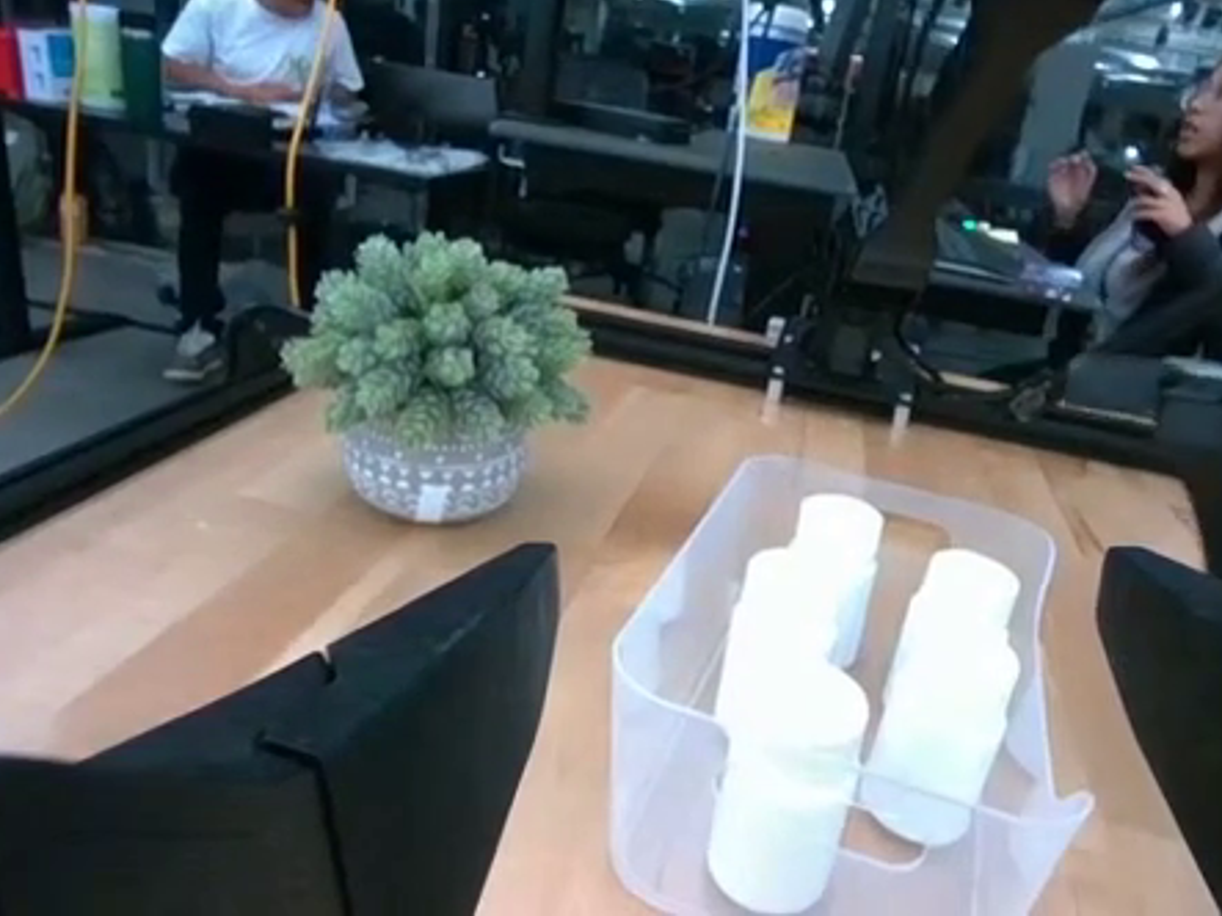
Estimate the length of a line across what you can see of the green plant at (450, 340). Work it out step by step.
Real span: about 14.5 cm
Edge pixels: (284, 349), (582, 333)
Span in the image = sqrt((582 - 284)^2 + (349 - 333)^2) = 298 px
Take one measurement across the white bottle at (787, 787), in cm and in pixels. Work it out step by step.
Real span: about 3.6 cm
Edge pixels: (725, 774), (851, 801)
Span in the image = sqrt((851 - 725)^2 + (801 - 774)^2) = 129 px
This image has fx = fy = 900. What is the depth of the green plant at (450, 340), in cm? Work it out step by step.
Depth = focal length * real span / span in the image = 900 * 14.5 / 298 = 43.8 cm
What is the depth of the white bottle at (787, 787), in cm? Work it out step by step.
Depth = focal length * real span / span in the image = 900 * 3.6 / 129 = 25.1 cm
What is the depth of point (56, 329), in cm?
270.6
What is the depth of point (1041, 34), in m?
0.540
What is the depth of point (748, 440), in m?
0.655
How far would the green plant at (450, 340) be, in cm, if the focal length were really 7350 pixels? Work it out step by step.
Depth = focal length * real span / span in the image = 7350 * 14.5 / 298 = 357.6 cm
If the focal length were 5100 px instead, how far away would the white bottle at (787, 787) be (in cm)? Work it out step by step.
Depth = focal length * real span / span in the image = 5100 * 3.6 / 129 = 142.3 cm
